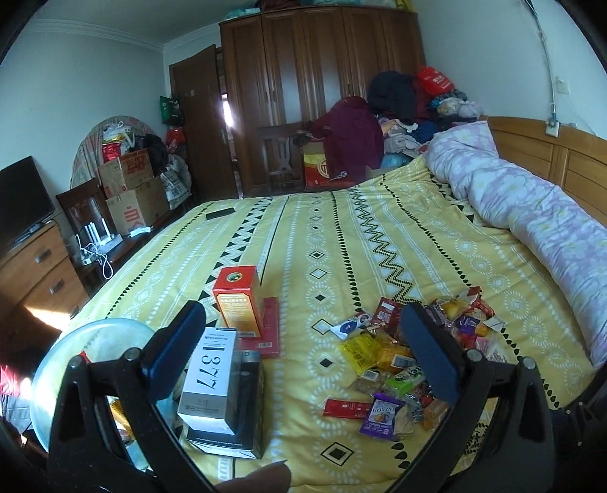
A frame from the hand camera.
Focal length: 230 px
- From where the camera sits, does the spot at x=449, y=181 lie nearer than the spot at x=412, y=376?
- No
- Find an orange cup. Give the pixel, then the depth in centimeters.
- I'd need a view that shows the orange cup, and this one doesn't.
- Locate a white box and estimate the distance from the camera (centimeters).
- x=213, y=376, 24.3 cm
